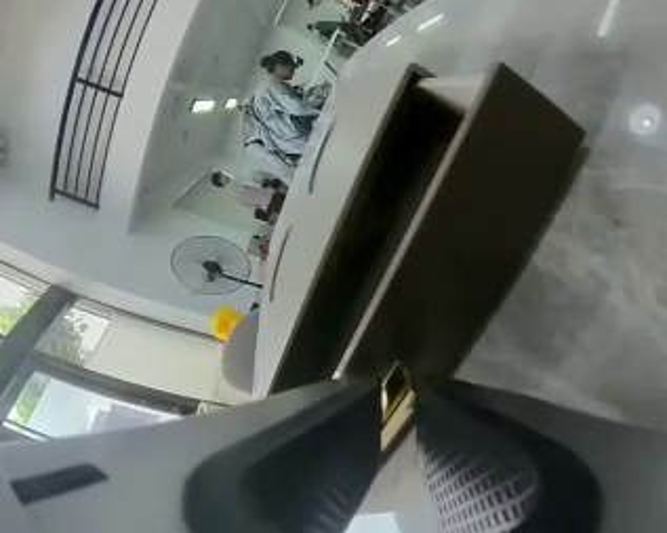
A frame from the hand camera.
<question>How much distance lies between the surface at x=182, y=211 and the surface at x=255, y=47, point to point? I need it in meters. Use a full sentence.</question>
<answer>The distance from the surface at x=182, y=211 to the surface at x=255, y=47 is 3.408 m.</answer>
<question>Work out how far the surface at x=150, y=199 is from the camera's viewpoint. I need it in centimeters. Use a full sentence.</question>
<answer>In this image, the depth of the surface at x=150, y=199 is roughly 470.9 cm.</answer>
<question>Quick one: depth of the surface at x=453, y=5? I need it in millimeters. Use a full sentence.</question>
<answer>Relative to the camera, the surface at x=453, y=5 sits at a depth of 217 mm.</answer>
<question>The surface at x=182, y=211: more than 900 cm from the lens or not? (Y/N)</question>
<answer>N</answer>
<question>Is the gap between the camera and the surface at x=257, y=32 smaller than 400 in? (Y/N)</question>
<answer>Y</answer>
